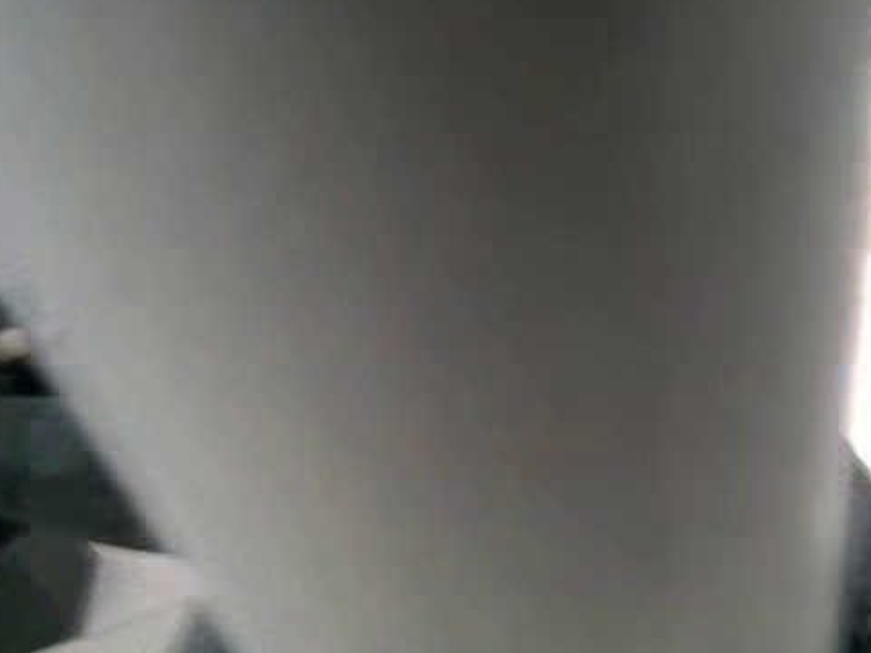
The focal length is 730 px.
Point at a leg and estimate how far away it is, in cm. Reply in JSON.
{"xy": [458, 318], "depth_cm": 4.0}
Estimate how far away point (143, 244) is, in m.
0.039
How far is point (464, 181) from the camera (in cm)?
3.7
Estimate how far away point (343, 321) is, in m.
0.040
